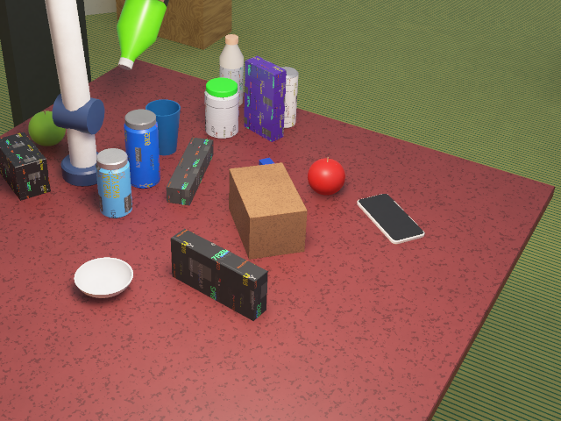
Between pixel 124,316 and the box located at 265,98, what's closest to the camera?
pixel 124,316
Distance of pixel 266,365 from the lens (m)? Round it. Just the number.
1.4
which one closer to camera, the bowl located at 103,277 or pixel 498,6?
bowl located at 103,277
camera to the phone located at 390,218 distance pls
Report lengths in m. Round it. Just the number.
1.7
